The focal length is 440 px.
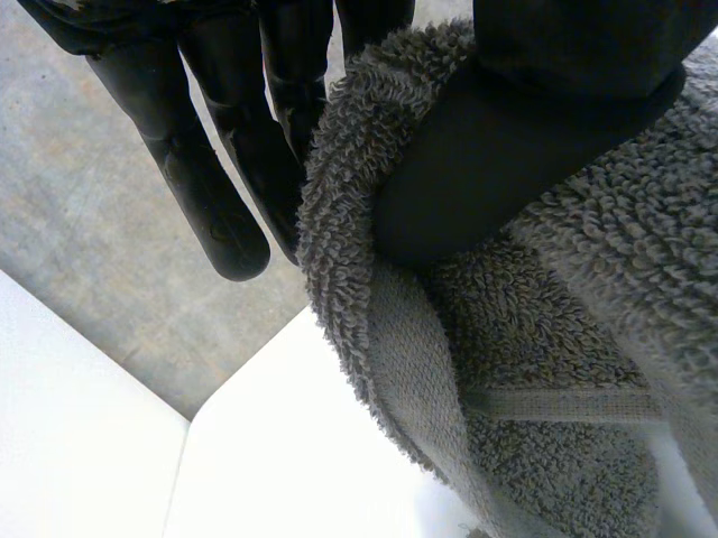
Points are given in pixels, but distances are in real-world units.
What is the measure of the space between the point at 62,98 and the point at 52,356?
1.141 ft

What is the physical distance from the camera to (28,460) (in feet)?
1.337

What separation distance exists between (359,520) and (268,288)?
467 millimetres

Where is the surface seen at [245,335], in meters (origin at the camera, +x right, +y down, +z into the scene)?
(-0.188, 0.103, 0.718)

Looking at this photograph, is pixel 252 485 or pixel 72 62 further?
pixel 72 62

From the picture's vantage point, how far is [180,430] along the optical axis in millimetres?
658

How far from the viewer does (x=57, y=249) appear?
0.627 metres

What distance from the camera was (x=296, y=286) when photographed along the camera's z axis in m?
0.723

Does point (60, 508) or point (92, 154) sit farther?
point (92, 154)

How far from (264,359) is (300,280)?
0.450 feet

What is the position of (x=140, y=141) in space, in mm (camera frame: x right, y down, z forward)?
(-314, -188, 626)

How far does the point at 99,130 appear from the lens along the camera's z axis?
0.612 m

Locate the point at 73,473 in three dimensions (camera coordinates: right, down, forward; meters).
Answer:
(-0.287, 0.201, 0.436)

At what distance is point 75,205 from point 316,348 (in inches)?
15.88

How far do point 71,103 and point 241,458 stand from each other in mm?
524

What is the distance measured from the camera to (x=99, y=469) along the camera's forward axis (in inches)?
18.40

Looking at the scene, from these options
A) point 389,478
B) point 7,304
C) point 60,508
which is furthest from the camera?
point 7,304

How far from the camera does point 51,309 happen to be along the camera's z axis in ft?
2.097

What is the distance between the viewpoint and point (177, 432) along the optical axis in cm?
65.2

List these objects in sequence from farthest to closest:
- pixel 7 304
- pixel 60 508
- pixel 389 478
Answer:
pixel 7 304
pixel 60 508
pixel 389 478

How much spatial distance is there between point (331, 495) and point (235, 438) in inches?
9.40

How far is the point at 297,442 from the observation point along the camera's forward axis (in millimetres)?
423

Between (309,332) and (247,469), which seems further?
(309,332)
